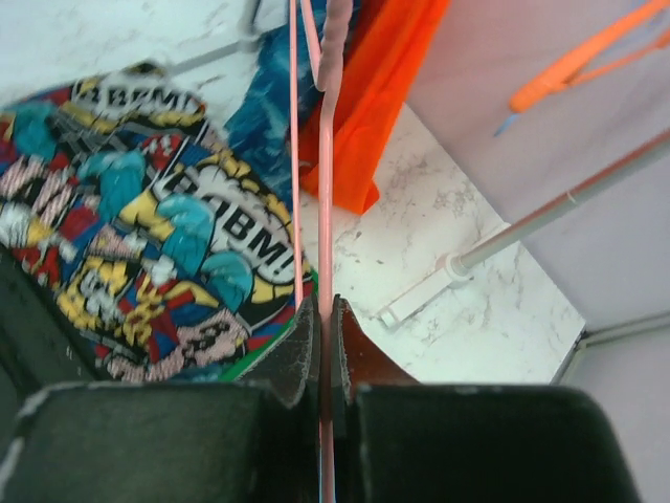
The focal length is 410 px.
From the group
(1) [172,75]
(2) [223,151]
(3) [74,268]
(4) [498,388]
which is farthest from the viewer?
(1) [172,75]

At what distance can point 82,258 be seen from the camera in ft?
1.376

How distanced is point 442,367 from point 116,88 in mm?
582

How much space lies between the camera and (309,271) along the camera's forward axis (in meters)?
0.520

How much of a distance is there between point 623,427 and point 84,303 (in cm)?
72.3

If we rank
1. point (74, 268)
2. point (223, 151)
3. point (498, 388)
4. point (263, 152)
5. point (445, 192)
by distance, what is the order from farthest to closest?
point (445, 192) > point (263, 152) > point (223, 151) > point (74, 268) > point (498, 388)

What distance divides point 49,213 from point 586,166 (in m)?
0.778

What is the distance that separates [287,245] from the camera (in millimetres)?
491

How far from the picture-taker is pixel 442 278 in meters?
0.689

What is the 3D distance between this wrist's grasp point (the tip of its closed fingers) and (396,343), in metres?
0.491

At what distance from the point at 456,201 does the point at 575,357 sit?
377mm

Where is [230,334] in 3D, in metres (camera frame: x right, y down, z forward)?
(-0.111, 0.089, 0.443)

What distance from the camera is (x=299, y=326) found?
116 mm

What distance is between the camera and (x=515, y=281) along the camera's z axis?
778mm

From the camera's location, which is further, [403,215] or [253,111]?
[403,215]

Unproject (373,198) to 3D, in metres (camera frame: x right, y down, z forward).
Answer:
(0.068, -0.091, 0.699)

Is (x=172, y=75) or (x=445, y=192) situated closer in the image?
(x=172, y=75)

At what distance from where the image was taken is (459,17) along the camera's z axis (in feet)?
2.350

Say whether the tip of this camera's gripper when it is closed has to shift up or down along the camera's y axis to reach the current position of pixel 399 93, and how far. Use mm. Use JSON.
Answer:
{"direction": "up", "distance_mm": 185}

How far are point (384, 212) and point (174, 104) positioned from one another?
37.7 cm

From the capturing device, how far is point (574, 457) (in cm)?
3.1

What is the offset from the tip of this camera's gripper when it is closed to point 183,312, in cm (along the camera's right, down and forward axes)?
(-15.7, 4.4, 28.5)

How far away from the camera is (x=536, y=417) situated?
33mm

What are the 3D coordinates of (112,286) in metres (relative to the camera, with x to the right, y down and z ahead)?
(-0.226, 0.035, 0.416)

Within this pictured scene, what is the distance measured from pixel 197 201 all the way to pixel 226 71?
367 millimetres

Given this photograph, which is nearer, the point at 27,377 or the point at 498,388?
the point at 498,388

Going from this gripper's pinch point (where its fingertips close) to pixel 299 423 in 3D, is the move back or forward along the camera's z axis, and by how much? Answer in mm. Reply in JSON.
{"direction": "back", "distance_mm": 103}
